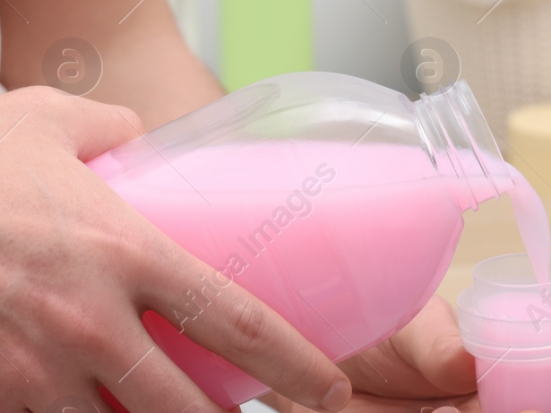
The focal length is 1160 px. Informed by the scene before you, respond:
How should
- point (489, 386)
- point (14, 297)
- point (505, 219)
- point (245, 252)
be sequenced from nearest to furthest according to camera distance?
point (14, 297) < point (245, 252) < point (489, 386) < point (505, 219)

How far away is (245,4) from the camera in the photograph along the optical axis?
1440 millimetres

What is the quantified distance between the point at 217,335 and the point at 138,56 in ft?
1.21

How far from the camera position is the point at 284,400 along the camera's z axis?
71 centimetres

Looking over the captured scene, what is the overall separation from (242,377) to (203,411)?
6 centimetres

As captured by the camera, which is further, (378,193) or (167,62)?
(167,62)

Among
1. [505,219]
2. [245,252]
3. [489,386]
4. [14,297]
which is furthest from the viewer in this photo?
[505,219]

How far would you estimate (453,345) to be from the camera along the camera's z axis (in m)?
0.61

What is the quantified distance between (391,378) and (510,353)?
11cm

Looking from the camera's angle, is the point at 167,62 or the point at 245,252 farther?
the point at 167,62

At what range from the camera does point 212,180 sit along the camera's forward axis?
1.65ft

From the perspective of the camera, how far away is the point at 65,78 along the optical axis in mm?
785

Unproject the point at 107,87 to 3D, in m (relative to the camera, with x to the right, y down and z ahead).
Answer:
(-0.11, -0.08, 0.77)

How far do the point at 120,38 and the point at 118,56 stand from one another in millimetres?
14

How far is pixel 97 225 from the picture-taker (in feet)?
1.38

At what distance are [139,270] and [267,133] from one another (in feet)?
0.42

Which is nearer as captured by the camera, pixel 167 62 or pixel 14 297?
pixel 14 297

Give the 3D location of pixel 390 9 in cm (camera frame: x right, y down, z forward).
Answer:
(16, -28, 167)

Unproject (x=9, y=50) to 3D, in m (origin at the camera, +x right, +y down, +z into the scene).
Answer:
(-0.18, -0.11, 0.79)

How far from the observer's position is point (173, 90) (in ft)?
2.46

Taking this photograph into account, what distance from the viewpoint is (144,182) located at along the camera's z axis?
1.65ft

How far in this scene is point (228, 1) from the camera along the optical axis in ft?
4.76

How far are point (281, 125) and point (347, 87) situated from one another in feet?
0.12
